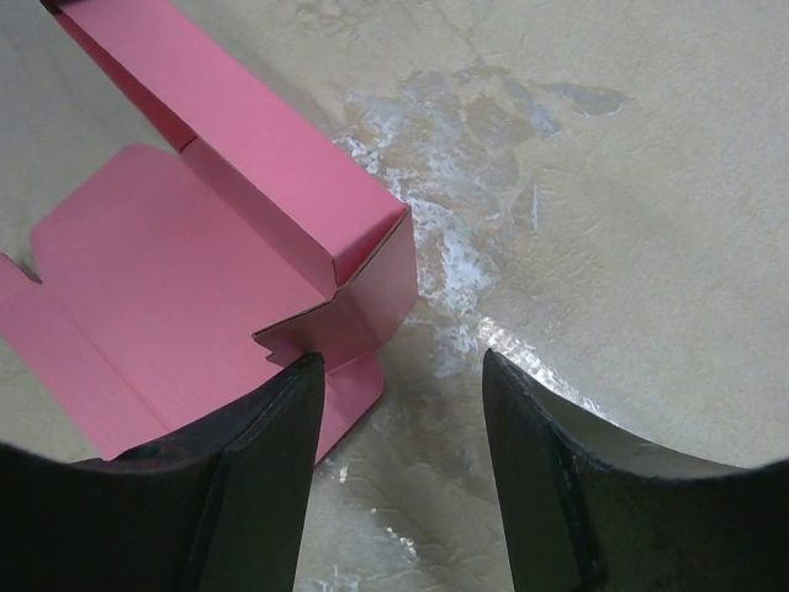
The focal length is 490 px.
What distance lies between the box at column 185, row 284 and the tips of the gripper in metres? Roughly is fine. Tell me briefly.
approx 0.11 m
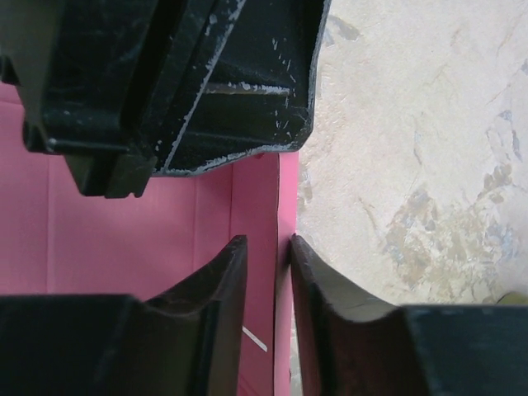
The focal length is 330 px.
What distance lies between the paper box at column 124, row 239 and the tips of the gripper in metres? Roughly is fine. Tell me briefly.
approx 0.09 m
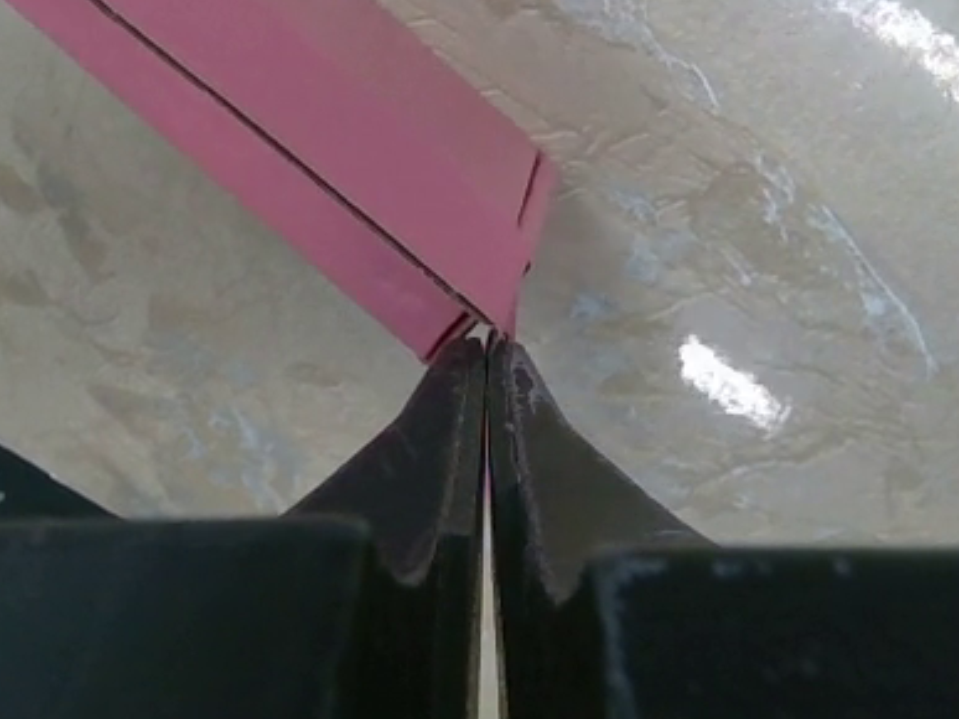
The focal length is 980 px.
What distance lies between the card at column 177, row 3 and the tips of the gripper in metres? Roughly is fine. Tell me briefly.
approx 0.07 m
